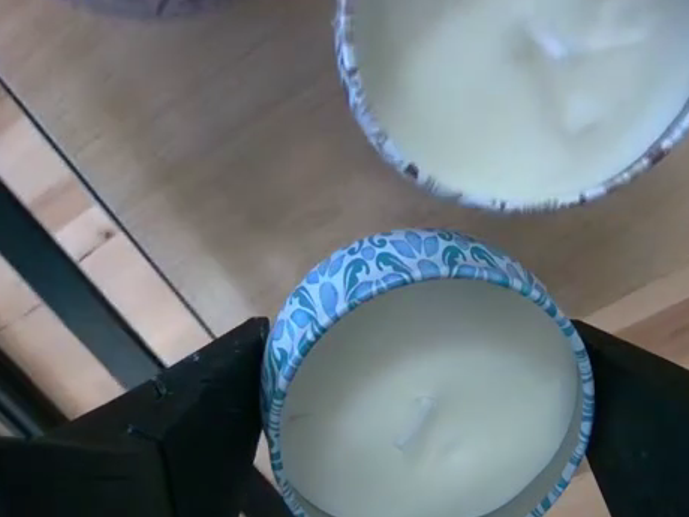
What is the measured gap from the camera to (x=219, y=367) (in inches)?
3.18

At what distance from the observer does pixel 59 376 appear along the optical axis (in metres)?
0.34

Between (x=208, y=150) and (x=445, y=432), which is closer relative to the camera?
(x=445, y=432)

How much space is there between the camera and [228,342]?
0.09 metres

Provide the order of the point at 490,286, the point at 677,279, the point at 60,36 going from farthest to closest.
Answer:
the point at 677,279
the point at 60,36
the point at 490,286

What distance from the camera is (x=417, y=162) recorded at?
8.1 centimetres

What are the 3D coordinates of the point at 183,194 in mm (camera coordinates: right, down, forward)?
(-40, -16, 123)

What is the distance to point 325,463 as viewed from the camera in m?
0.09

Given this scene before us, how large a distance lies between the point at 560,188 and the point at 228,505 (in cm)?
7.7

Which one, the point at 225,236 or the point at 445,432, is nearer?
the point at 445,432

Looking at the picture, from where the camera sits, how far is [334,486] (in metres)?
0.10

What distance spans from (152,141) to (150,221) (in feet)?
0.07

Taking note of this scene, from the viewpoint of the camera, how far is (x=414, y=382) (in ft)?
0.30

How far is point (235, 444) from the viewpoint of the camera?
0.279 feet

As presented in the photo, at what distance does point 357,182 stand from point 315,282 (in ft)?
0.13

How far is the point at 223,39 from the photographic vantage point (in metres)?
0.11

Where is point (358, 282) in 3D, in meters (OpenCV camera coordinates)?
(0.002, 0.004, 0.081)

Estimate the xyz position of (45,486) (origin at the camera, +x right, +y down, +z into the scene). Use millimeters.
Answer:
(-26, 20, 43)

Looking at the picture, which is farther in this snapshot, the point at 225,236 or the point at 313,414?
the point at 225,236

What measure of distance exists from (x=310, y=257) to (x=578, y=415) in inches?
2.79

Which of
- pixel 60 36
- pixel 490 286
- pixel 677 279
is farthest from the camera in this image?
pixel 677 279

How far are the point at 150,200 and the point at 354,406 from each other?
7.3 centimetres

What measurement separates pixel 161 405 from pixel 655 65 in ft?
0.29
